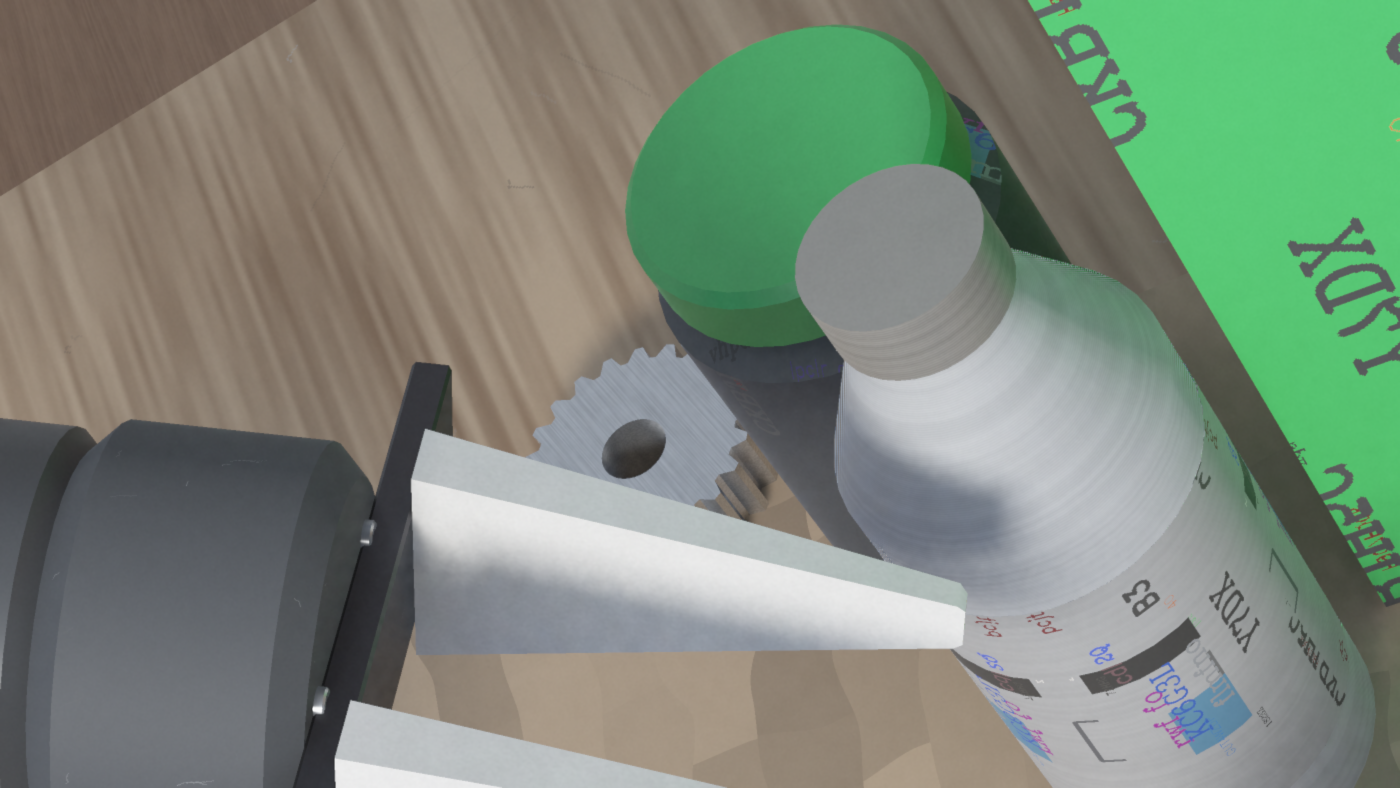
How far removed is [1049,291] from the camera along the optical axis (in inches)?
25.28

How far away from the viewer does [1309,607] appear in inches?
27.47

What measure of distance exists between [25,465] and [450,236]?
0.303 metres

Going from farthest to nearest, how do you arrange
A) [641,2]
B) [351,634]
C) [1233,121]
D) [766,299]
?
[641,2] > [766,299] > [1233,121] > [351,634]

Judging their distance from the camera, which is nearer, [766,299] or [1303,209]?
[1303,209]

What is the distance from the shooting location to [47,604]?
22.73 inches

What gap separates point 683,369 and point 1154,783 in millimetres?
159

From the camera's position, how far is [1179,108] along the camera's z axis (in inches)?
24.90

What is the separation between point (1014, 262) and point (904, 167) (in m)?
0.022

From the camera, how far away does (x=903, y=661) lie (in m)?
0.773

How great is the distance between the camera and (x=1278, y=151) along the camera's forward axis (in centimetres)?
64.2

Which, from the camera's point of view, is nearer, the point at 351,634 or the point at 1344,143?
the point at 351,634

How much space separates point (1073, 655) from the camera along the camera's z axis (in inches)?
26.18

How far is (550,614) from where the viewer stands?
62.2cm

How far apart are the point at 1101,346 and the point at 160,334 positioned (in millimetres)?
316

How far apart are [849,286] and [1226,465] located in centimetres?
7.7

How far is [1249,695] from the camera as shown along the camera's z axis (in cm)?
68.6

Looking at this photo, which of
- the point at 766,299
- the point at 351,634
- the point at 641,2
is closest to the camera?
the point at 351,634

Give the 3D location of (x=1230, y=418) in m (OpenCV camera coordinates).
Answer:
(0.095, 0.004, 0.772)

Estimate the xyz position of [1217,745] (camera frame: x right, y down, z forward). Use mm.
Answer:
(83, 56, 689)

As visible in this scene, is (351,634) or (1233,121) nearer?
(351,634)

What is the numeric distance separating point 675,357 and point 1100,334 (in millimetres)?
186

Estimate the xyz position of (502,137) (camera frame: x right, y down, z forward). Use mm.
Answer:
(-41, -54, 896)
